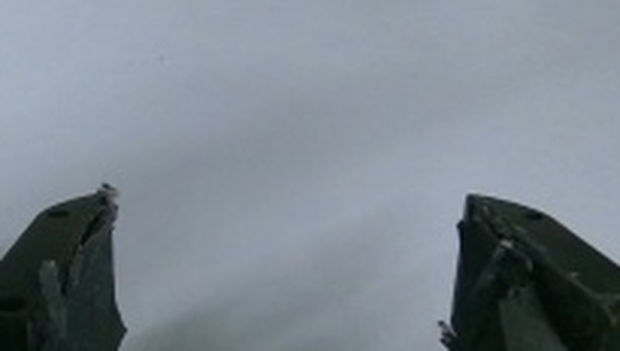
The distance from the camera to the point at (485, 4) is 203 millimetres.
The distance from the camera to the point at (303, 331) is 134 millimetres.
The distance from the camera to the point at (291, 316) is 135 millimetres.
